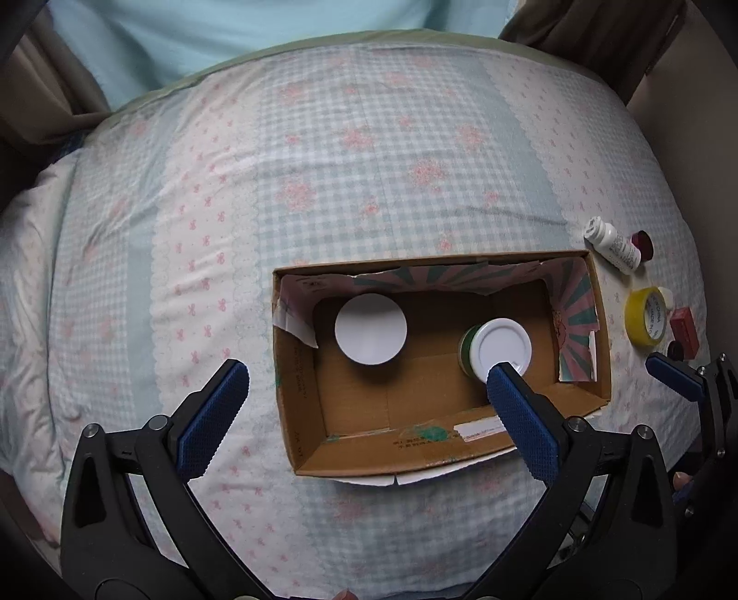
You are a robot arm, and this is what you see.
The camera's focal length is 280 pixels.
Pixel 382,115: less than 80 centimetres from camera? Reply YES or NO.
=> YES
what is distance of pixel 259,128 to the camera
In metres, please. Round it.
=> About 0.37 metres from the camera.
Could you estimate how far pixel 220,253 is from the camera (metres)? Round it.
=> Close to 0.32 metres.
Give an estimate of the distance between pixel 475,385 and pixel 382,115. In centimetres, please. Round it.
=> I'd say 39 centimetres.
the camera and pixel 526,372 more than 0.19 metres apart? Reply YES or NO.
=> YES
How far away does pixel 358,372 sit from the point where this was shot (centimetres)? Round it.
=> Pixel 358,372 sits about 29 centimetres away.
